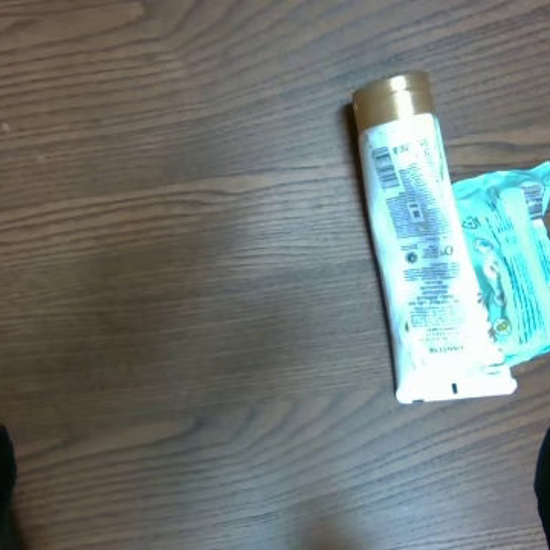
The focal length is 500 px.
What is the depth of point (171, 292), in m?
0.343
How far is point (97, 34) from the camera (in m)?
0.327
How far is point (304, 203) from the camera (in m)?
0.340
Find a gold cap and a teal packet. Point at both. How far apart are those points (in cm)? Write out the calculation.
Gold cap: at (394, 98), depth ≈ 29.3 cm
Teal packet: at (530, 297), depth ≈ 31.8 cm
Offset across the image ≈ 15.2 cm
Depth offset = 31.8 - 29.3 = 2.5 cm
Total distance = √(offset across the image² + depth offset²) = √(15.2² + 2.5²) = 15.4 cm
